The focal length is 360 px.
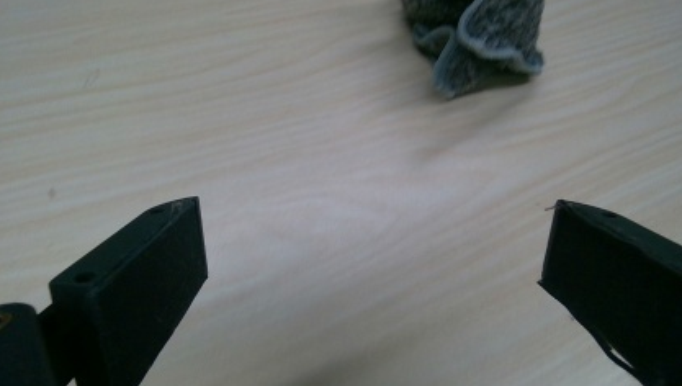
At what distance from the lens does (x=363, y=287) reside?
0.505 feet

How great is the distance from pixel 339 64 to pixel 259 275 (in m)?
0.15

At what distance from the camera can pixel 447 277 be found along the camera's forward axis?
15.8cm

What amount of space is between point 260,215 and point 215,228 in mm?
22

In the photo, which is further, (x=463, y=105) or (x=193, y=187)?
(x=463, y=105)

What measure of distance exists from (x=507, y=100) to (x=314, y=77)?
4.77 inches

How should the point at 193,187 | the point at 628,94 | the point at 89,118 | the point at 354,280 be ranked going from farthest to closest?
the point at 628,94
the point at 89,118
the point at 193,187
the point at 354,280

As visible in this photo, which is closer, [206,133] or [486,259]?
[486,259]

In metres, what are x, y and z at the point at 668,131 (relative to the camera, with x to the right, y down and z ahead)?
(0.195, -0.037, 0.210)

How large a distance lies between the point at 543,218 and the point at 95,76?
10.52 inches

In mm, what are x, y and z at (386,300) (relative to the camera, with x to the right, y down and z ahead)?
(20, 46, 152)

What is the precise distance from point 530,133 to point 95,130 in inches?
9.65

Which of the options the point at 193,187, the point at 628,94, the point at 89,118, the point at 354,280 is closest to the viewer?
the point at 354,280

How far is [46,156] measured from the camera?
0.18 metres

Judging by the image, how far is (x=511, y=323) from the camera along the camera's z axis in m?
0.15

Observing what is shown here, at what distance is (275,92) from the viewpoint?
0.21 m

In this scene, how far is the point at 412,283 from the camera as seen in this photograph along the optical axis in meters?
0.16

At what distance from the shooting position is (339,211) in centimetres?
17.3

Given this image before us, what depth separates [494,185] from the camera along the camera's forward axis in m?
0.18

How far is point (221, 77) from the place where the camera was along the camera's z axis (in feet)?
0.72

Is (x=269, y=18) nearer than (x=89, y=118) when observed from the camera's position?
No

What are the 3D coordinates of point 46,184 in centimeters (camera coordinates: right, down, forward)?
(-14.5, -0.4, 17.3)

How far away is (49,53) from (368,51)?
0.20 m
